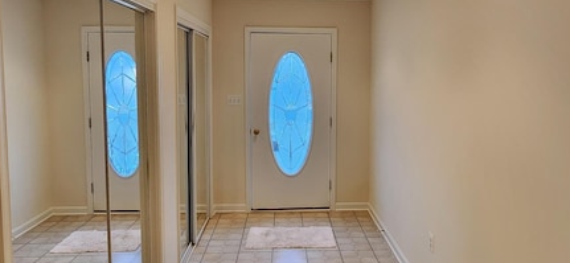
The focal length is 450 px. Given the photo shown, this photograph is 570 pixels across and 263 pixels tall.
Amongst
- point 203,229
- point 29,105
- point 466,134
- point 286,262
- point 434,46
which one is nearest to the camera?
point 29,105

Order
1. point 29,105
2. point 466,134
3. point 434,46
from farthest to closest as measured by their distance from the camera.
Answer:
point 434,46
point 466,134
point 29,105

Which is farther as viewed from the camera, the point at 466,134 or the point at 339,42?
the point at 339,42

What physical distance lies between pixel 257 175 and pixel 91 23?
123 inches

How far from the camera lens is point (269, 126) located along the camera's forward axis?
186 inches

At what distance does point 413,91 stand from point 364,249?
4.84 ft

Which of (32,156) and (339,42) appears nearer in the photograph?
(32,156)

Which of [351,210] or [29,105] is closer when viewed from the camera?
[29,105]

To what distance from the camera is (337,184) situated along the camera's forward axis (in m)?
4.86

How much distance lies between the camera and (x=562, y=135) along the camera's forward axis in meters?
1.43

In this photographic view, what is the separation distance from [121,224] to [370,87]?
3.08 metres

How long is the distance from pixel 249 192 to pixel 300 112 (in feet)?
3.32

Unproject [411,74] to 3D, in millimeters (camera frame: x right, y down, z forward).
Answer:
(921, -412, 3171)

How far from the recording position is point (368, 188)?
488cm

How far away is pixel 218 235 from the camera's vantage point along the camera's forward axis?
4197 mm

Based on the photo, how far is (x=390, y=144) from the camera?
386 cm

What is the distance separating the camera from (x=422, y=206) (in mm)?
2989

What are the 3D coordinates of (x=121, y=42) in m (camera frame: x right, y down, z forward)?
(-0.79, -0.43, 2.17)

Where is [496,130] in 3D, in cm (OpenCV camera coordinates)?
(92, -1, 191)

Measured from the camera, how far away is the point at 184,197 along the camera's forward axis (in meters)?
3.64

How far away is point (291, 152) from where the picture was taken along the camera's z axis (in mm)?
4784

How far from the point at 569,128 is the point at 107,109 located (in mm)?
1824

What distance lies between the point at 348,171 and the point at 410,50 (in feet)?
6.42
